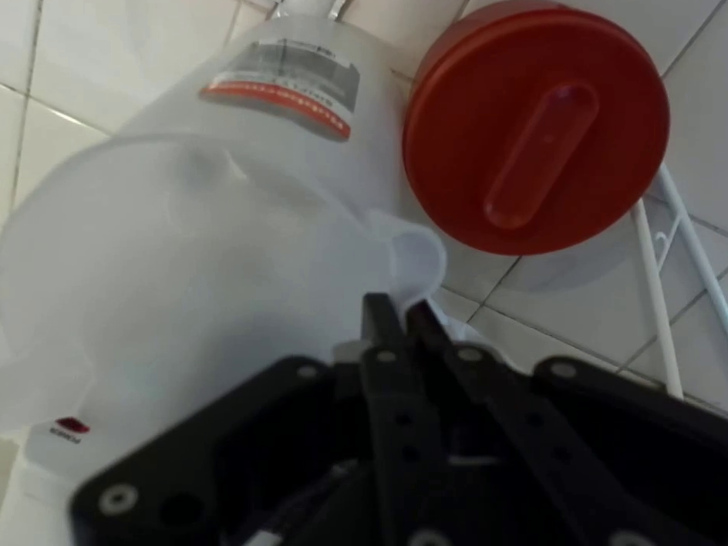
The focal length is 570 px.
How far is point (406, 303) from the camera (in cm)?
16.3
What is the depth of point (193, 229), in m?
0.18
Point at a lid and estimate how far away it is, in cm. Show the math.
Location: (537, 115)
Opposite edges: (411, 99), (660, 162)
Size in pixels = sqrt((660 - 411)^2 + (162 - 99)^2) = 257 px
Real size: about 11.8 cm
Distance from the camera = focal length * real size / size in pixels = 570 * 11.8 / 257 = 26.2 cm
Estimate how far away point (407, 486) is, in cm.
8.0
